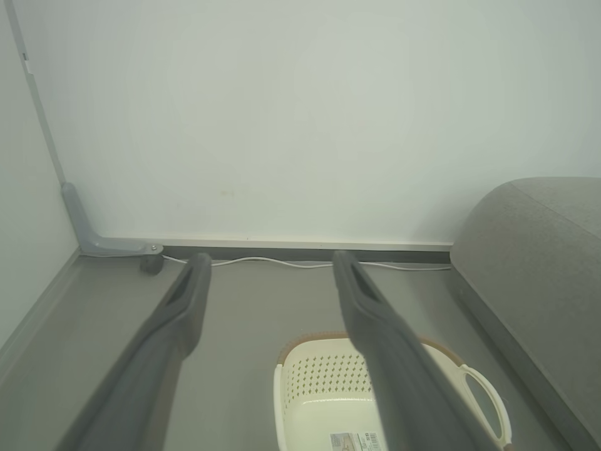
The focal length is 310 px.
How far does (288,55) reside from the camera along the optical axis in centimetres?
63.4

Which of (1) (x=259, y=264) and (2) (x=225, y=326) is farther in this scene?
(1) (x=259, y=264)

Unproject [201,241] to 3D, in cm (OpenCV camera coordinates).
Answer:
(-28.0, 4.5, 85.6)

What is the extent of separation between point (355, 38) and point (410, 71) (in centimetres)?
14.0

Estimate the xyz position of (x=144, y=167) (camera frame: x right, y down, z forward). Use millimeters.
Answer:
(-379, -143, 725)

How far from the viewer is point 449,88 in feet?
2.320

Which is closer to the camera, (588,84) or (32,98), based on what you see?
(32,98)

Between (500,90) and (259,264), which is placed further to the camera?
(259,264)

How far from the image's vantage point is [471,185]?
85.8cm

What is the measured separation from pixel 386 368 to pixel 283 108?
2.261 ft

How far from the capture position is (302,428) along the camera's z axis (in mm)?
507

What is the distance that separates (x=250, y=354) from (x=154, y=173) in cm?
48.7

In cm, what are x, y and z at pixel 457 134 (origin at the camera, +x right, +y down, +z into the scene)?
(38.5, -22.2, 77.0)

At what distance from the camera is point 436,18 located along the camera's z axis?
2.055 ft

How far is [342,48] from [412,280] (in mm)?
641

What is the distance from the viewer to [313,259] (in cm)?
93.4

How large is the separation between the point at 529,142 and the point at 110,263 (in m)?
1.167

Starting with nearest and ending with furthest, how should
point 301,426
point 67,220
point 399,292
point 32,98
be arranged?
point 301,426 < point 32,98 < point 67,220 < point 399,292

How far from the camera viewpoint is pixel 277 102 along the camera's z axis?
0.683m

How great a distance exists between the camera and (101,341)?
2.016 ft

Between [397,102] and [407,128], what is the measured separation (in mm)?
69

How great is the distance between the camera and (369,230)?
2.980ft

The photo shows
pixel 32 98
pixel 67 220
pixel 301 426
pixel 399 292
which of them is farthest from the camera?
pixel 399 292
